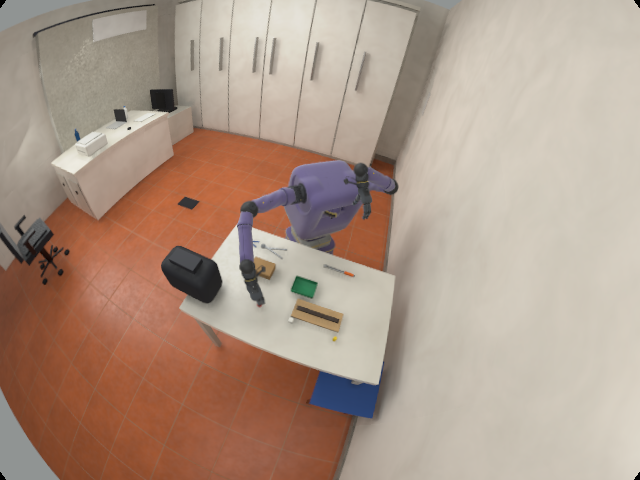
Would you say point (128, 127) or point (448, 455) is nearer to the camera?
point (448, 455)

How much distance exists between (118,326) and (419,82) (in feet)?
16.100

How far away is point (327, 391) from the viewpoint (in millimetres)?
1174

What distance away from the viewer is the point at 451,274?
1018 mm

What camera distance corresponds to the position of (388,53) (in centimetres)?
237.9

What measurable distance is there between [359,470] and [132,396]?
1736 mm

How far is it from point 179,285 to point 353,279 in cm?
97.7

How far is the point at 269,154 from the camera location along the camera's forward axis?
11.918 ft

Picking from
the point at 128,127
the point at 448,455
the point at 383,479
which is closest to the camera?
the point at 448,455

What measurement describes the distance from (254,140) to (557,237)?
4.316 m

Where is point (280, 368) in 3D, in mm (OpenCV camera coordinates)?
(-306, 996, 1646)

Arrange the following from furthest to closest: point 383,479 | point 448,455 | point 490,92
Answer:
point 490,92 > point 383,479 > point 448,455

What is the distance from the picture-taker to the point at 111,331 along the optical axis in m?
1.448

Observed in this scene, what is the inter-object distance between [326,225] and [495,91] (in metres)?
1.350

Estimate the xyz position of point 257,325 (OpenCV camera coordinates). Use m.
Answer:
(-0.314, 0.430, 1.116)

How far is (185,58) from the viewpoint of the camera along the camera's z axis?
115.57 inches

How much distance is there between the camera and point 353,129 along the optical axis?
3.344 meters

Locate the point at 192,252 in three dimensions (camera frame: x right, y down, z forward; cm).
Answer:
(-64.0, 6.3, 107.8)

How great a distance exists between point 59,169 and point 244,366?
3389 mm

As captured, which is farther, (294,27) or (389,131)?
(389,131)

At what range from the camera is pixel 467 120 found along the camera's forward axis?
1.214 meters

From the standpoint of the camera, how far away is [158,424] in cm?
110.4

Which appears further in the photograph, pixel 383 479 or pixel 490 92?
pixel 490 92
